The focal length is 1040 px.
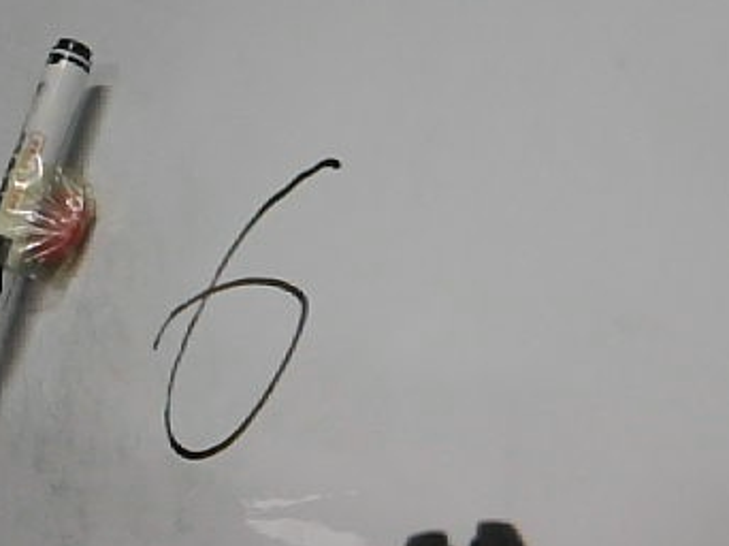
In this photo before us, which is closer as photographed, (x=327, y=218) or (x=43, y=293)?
(x=327, y=218)

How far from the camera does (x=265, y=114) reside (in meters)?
0.377

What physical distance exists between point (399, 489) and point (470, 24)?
0.488ft

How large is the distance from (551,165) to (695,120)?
0.043 m

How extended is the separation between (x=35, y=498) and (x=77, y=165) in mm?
132

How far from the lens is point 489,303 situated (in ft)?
0.973

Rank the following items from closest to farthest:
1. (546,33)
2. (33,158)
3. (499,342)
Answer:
(499,342) → (546,33) → (33,158)

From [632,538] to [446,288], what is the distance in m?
0.093

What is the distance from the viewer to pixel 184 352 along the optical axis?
1.179 feet

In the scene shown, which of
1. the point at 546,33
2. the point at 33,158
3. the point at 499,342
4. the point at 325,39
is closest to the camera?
the point at 499,342

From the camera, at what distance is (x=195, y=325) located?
36.2cm

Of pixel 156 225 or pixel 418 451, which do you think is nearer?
pixel 418 451

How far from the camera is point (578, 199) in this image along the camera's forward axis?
291mm

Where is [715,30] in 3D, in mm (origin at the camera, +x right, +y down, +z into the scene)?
(96, -66, 283)

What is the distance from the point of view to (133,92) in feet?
1.394

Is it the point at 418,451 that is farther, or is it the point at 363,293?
the point at 363,293

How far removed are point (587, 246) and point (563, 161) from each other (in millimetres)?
29

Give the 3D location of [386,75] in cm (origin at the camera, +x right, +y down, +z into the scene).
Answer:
(0.8, -6.5, 35.0)

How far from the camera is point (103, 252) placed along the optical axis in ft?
1.320

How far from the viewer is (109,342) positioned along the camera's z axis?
0.383 meters

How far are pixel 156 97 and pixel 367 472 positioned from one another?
188mm

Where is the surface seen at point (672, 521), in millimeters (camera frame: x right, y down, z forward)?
(74, 60, 245)

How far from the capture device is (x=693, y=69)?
28.3 centimetres
